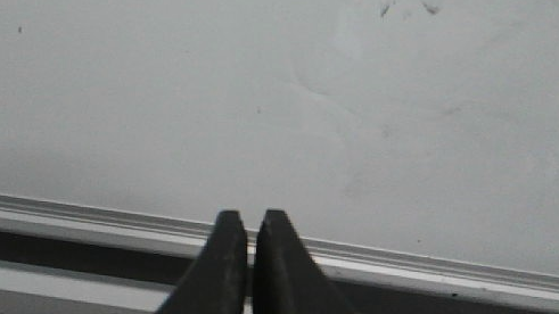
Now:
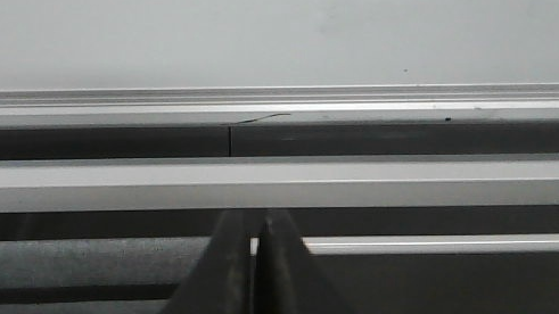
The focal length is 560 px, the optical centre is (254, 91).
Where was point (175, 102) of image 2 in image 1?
[197, 236]
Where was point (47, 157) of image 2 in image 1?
[62, 268]
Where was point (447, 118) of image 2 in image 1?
[454, 294]
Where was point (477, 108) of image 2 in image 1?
[483, 288]
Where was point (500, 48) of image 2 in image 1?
[509, 235]
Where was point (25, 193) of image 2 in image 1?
[33, 302]
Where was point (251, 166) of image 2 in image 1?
hidden
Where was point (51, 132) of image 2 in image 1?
[74, 245]
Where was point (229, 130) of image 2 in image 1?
hidden
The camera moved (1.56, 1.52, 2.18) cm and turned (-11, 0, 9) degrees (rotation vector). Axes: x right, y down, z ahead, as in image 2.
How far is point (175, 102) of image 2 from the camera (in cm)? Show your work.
Same point in image 1: (197, 236)
Lens distortion: small
With the camera's turn undone = (197, 236) rotated by (11, 0, -9) degrees = (213, 133)
Parallax in x = 213 - 175 = 38 px
Pixels from centre = 213 - 254 = -41 px
Depth = (focal length × move right - pixels from centre × move ahead) / parallax = (560 × 1.56 - (-41) × 2.18) / 38 = (873.6 - (-89.38)) / 38 = 962.98 / 38 = 25.3 cm
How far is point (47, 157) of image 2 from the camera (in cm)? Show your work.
Same point in image 1: (62, 268)
Lens distortion: small
With the camera's turn undone = (62, 268) rotated by (11, 0, -9) degrees = (91, 182)
Parallax in x = 91 - 47 = 44 px
Pixels from centre = 91 - 254 = -163 px
Depth = (focal length × move right - pixels from centre × move ahead) / parallax = (560 × 1.56 - (-163) × 2.18) / 44 = (873.6 - (-355.34)) / 44 = 1228.94 / 44 = 27.9 cm
